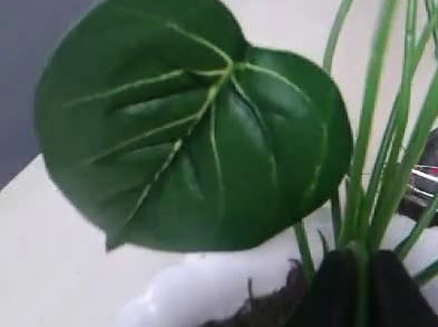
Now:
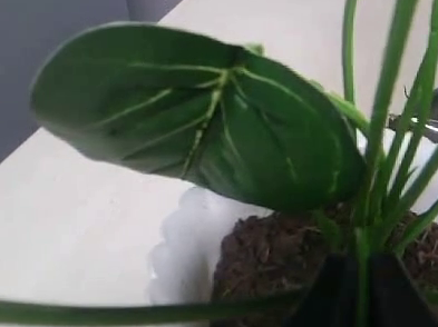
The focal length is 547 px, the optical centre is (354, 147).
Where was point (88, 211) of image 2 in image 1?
[51, 282]
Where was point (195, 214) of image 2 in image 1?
out of view
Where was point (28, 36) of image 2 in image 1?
[24, 61]
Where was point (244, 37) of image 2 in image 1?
hidden
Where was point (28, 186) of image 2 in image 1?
out of view
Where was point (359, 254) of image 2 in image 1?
on the gripper
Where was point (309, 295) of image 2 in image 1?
on the gripper
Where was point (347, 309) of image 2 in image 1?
on the gripper
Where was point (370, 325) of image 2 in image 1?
on the gripper
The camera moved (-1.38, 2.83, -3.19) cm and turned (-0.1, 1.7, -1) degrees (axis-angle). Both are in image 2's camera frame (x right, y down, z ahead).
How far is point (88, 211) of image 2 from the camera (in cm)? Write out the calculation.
In image 1: (51, 282)
Lens distortion: too large to triangulate
Depth by eye: about 29.8 cm
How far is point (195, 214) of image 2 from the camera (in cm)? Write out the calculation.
In image 1: out of view, so can't triangulate
Depth by eye: about 18.6 cm
